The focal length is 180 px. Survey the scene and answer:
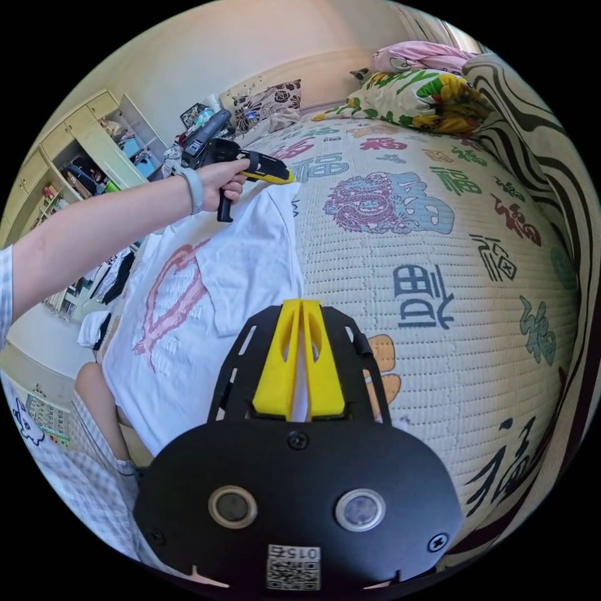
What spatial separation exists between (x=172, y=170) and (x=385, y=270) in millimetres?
2263

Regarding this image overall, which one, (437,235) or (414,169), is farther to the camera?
(414,169)

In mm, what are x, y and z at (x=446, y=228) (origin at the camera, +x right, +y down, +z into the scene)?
(177, -91, 156)

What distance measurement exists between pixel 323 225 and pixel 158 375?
1.056 feet

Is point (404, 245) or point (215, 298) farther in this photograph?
point (215, 298)

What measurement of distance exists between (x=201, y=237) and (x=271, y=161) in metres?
0.200

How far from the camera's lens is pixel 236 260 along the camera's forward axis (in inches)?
9.39

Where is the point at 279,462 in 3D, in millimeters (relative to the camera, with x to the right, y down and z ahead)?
(-5, 45, 38)

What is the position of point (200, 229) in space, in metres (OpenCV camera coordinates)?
(-0.218, -0.167, 0.339)

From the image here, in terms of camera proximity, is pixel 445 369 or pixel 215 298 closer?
pixel 445 369

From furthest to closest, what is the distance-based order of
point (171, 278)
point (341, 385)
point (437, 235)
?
1. point (171, 278)
2. point (437, 235)
3. point (341, 385)

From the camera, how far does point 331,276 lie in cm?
17.5

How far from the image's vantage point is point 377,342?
13.4 cm

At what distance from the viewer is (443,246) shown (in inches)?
5.84

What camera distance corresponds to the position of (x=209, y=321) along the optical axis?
208 millimetres

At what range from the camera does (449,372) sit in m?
0.104

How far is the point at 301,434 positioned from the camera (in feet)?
0.153

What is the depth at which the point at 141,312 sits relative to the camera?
308 millimetres

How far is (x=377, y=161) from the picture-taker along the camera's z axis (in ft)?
0.836

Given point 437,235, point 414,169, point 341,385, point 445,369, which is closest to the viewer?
point 341,385

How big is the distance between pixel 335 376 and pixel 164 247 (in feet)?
1.851

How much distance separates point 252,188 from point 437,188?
363 millimetres

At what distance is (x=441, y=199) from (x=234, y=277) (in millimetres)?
315
